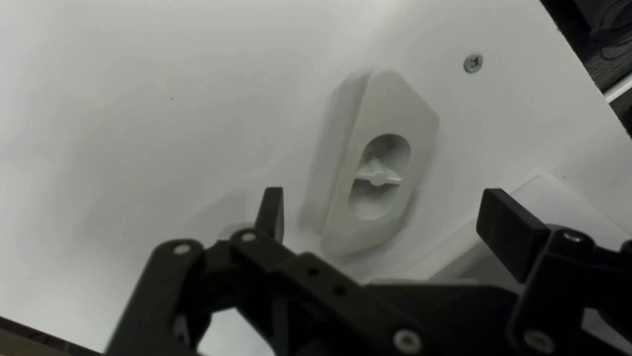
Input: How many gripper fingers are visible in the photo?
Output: Two fingers
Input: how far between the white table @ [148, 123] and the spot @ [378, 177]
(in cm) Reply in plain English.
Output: 9.9 centimeters or so.
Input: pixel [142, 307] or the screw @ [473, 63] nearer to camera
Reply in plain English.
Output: Pixel [142, 307], it seems.
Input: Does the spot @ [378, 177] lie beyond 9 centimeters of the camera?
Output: Yes.
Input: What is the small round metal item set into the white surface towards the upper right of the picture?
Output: A screw head
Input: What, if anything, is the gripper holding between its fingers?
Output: The gripper is not holding anything between its fingers.
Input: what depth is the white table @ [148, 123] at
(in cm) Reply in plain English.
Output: It's roughly 15.0 centimeters from the lens.
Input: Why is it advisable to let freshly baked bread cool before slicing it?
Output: Cooling allows the inside of the bread to set, so that it slices cleanly rather than becoming gummy.
